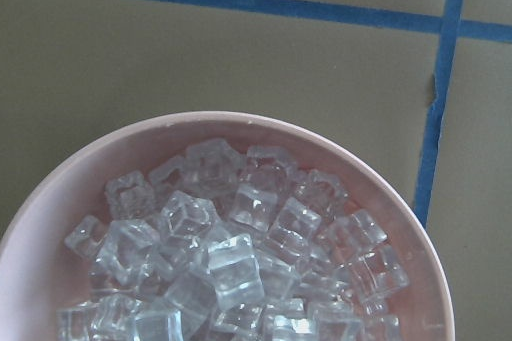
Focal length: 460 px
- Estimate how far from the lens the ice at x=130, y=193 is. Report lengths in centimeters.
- 23.8 cm
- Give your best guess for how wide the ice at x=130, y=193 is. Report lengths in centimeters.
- 2.2 cm
